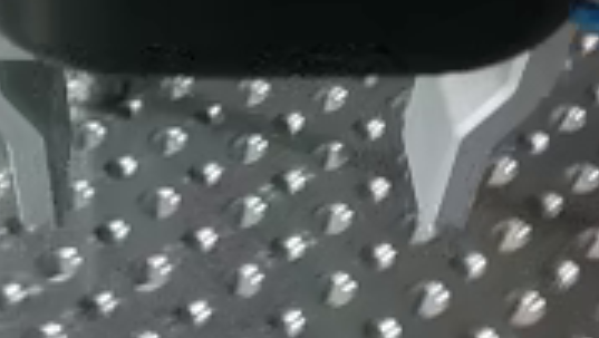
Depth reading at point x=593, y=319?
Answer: 23.0 centimetres
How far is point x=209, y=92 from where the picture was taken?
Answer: 26.1 centimetres
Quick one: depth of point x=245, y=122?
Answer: 25.6 centimetres
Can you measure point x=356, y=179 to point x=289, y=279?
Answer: 3.5 centimetres
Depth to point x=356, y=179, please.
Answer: 24.8 centimetres
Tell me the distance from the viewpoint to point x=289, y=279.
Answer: 22.6 centimetres
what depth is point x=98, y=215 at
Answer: 23.0 centimetres
